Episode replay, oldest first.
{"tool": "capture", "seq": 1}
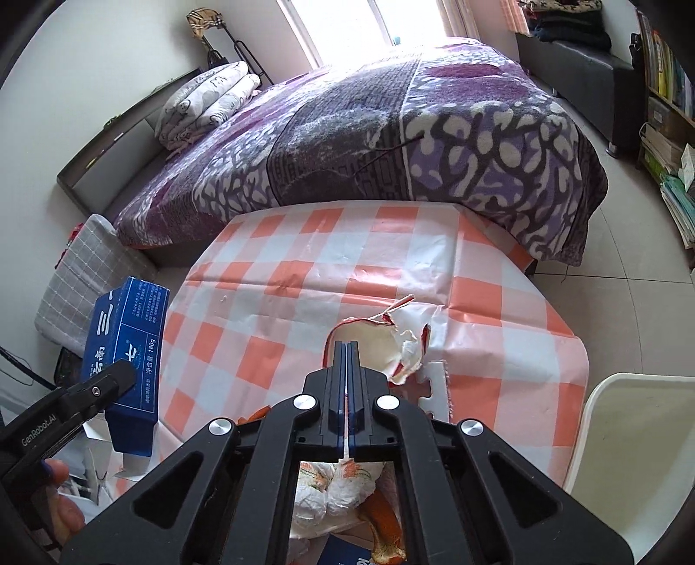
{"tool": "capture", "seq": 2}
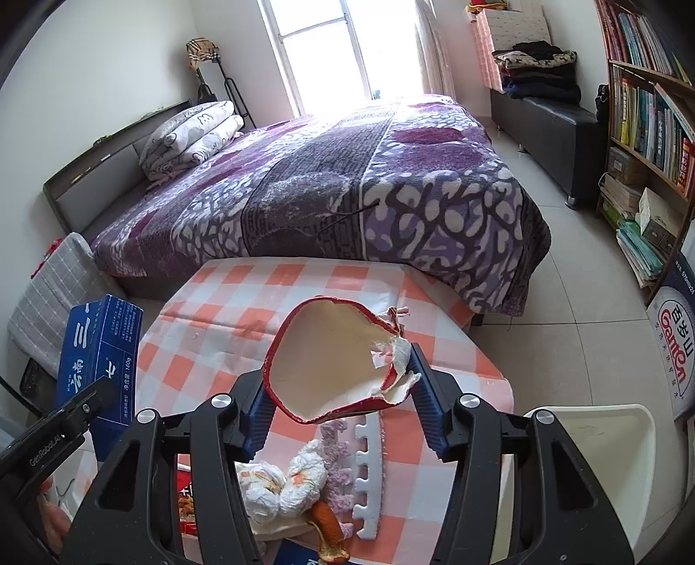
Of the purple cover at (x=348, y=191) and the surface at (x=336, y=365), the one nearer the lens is the surface at (x=336, y=365).
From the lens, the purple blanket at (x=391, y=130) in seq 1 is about 13.6 inches away.
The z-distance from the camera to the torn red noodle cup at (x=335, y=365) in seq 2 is 3.5 inches.
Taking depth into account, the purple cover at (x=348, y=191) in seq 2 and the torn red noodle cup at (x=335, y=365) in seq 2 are 15.8 inches apart.
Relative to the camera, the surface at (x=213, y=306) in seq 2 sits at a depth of 16.9 inches.
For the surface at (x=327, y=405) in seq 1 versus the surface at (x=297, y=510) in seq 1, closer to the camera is the surface at (x=327, y=405) in seq 1.
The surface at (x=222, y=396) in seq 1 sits 11.0 inches from the camera.
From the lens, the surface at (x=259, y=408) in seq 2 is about 2.9 inches away.
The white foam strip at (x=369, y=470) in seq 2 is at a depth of 7.9 inches.
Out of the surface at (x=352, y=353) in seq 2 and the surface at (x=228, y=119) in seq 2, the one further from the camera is the surface at (x=228, y=119) in seq 2.
